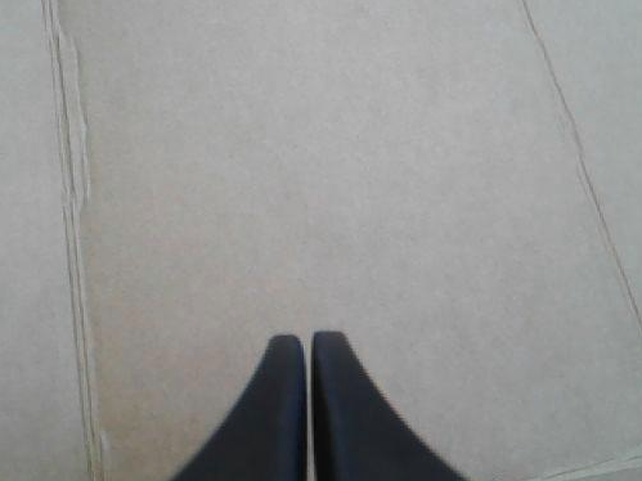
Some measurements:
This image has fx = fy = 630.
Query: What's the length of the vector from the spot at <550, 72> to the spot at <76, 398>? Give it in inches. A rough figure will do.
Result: 8
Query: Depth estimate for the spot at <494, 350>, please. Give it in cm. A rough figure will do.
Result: 22
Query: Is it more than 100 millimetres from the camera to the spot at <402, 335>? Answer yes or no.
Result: yes
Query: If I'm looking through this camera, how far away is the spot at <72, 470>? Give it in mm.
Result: 192
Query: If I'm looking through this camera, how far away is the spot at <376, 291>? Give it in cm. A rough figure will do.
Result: 22
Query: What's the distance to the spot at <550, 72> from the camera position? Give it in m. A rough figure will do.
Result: 0.25
